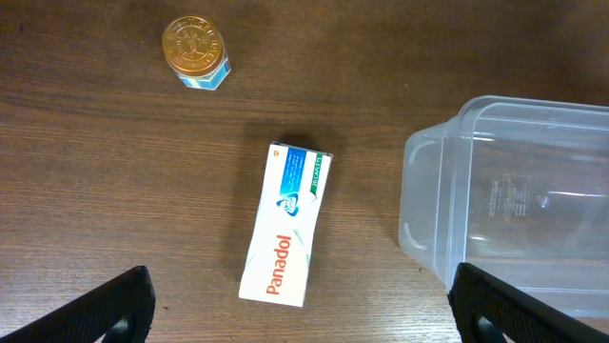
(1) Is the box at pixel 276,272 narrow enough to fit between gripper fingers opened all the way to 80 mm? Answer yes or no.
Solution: yes
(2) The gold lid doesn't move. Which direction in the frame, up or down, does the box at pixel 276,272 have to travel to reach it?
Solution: up
